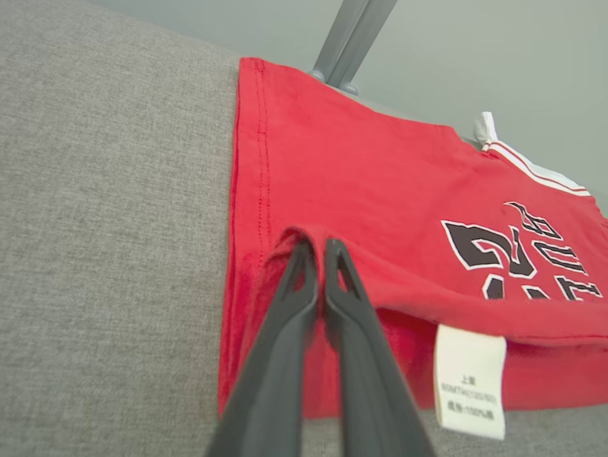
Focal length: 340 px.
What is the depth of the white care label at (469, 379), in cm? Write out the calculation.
Physical size ≈ 3.3 cm
Edge pixels: (469, 434), (470, 331)
Size in the image = √((470 - 469)² + (434 - 331)²) = 103 px
Depth = focal length × physical size / size in the image = 340 × 3.3 / 103 = 10.9 cm
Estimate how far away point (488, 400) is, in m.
0.106
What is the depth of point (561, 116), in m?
0.683
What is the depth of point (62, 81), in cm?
17.1
